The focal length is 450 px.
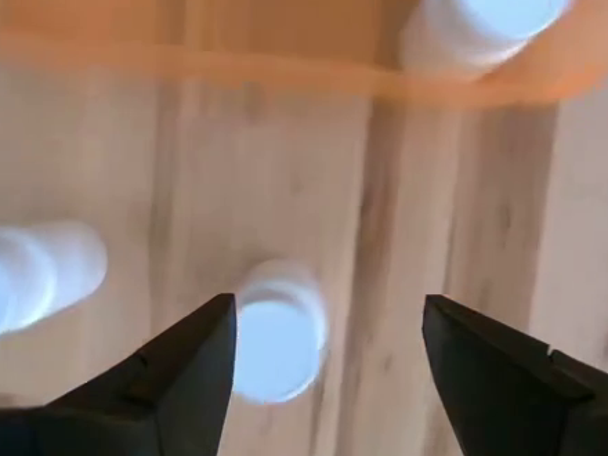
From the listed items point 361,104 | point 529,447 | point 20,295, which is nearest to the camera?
point 529,447

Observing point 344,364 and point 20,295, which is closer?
point 20,295

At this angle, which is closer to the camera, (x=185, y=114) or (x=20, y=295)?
(x=20, y=295)

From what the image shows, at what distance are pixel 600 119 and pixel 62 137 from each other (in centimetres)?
25.5

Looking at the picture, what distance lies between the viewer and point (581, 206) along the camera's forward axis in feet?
0.703

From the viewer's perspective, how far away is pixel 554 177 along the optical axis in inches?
8.39

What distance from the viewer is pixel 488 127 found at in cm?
21.2

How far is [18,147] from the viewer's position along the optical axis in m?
0.213

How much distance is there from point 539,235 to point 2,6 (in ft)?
0.910

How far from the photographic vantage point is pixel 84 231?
211mm

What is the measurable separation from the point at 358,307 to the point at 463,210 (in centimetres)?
6.8

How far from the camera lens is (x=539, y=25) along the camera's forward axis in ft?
0.460

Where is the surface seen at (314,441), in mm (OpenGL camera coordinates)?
(5, -108, -224)

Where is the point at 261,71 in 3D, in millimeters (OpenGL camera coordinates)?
(-20, 73, -209)

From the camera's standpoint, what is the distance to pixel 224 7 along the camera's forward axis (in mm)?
207

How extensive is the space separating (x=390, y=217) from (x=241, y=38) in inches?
4.31

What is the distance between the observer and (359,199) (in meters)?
0.214

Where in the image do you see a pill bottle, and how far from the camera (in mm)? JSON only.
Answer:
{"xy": [275, 329], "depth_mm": 148}
